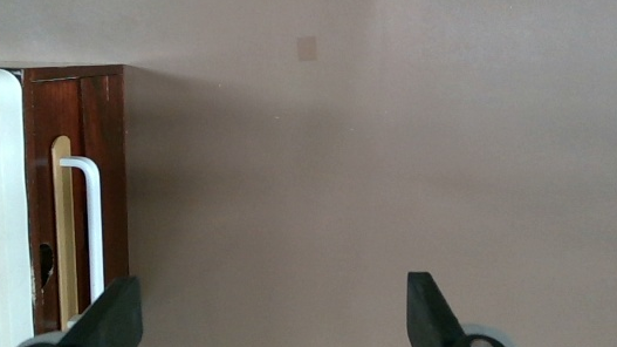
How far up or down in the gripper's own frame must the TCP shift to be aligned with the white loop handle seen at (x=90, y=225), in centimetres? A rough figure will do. down by 10 cm
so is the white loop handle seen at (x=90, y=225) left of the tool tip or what yes
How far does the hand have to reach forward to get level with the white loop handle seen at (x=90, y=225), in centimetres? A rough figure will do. about 26 cm
